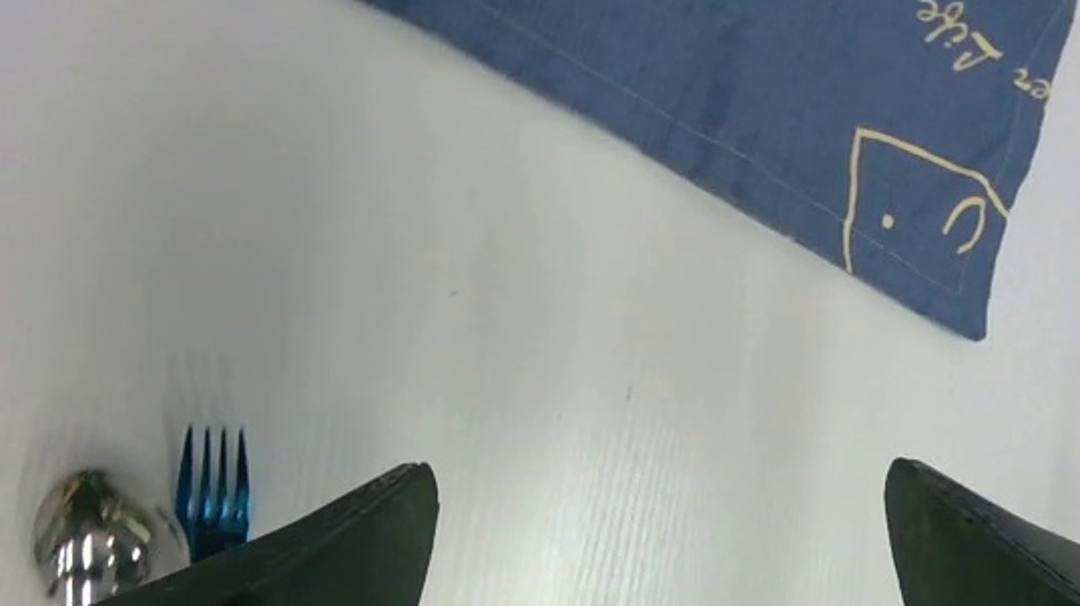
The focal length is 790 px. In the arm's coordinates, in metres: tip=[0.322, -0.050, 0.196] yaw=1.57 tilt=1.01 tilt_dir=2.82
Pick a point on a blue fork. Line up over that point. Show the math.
Blue fork: pixel (211, 514)
Where the gripper would land: (461, 454)
Gap right in the image ≈ -0.086 m
Gap up in the image ≈ -0.020 m
Image right, in the arm's axes = (cos(yaw), sin(yaw)) = (cos(1.57), sin(1.57)) = (0.001, 1.000)
Image up, in the arm's axes = (-sin(yaw), cos(yaw)) = (-1.000, 0.001)
Move = gap right × image right + gap up × image up = -0.086 × (0.001, 1.000) + (-0.020) × (-1.000, 0.001) = (0.020, -0.086) m
New position = tip + move = (0.322, -0.050) + (0.020, -0.086) = (0.342, -0.136) m
Length of the move = √(0.020² + (-0.086)²) = 0.088 m
Lined up to begin with (within 0.02 m)? 0.088 ≥ 0.02, so no
